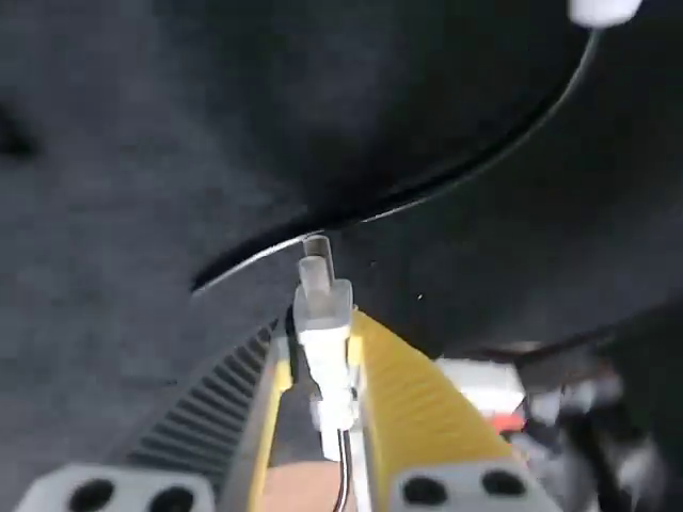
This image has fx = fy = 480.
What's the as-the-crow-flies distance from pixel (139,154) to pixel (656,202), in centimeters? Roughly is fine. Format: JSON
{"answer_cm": 15}
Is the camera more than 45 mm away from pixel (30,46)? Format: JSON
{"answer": true}
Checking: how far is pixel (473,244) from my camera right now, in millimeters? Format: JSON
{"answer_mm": 155}
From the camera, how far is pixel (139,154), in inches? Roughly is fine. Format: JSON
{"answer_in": 4}
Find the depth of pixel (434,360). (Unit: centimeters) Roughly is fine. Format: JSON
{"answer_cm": 22}
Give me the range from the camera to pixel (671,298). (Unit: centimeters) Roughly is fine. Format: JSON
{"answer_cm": 21}
